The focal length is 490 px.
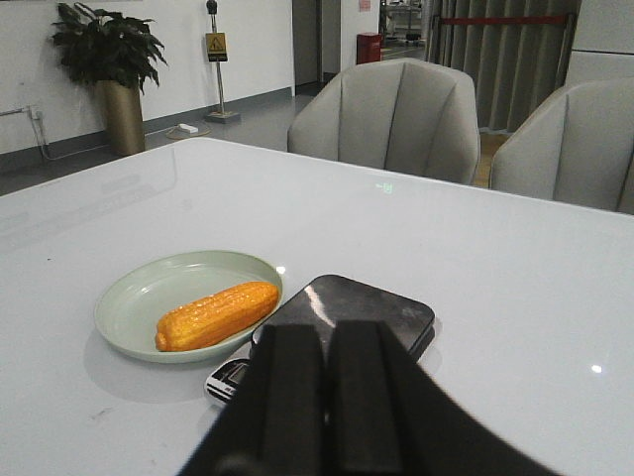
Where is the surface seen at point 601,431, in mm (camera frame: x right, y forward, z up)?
(231, 394, -165)

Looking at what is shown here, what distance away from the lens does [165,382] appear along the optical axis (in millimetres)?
452

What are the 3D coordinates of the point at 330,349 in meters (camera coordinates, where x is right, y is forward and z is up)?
(0.003, 0.103, -0.026)

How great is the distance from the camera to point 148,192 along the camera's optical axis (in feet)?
2.89

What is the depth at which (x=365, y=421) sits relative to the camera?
0.262 ft

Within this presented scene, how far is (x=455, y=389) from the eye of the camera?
17.20 inches

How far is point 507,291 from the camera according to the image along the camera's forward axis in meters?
0.58

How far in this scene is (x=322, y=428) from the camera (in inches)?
3.10

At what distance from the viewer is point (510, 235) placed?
2.326ft

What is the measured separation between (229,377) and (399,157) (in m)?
0.91

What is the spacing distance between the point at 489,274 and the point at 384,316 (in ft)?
0.69

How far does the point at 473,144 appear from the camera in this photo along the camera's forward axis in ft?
3.44

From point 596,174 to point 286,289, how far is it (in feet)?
2.52

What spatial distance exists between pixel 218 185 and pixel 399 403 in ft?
2.81

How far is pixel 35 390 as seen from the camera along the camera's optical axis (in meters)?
0.44

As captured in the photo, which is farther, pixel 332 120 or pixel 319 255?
pixel 332 120

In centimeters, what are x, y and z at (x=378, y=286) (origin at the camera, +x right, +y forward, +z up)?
(7.9, 59.1, -7.2)

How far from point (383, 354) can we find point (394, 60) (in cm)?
124.6

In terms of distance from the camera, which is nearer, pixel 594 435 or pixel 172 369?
pixel 594 435

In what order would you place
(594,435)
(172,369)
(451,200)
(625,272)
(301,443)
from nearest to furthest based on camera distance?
(301,443), (594,435), (172,369), (625,272), (451,200)

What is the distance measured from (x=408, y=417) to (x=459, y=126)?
107.8 centimetres

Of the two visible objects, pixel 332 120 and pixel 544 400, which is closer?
pixel 544 400

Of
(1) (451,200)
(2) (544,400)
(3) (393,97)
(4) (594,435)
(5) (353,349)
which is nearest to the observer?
(5) (353,349)
